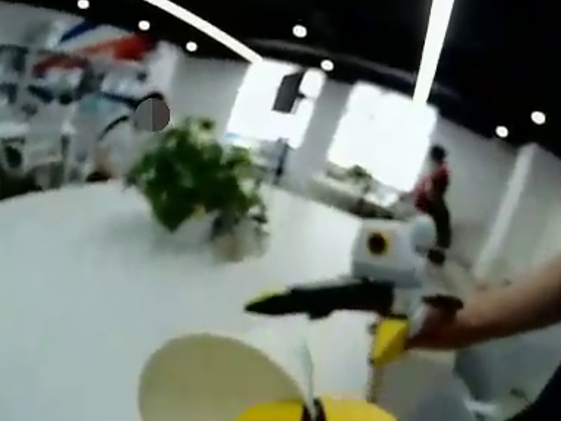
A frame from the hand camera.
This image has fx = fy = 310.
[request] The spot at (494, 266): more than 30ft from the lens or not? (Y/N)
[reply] N.
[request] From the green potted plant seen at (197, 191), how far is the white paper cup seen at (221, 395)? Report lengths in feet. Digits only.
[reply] 2.3
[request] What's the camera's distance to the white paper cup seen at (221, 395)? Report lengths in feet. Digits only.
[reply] 0.3
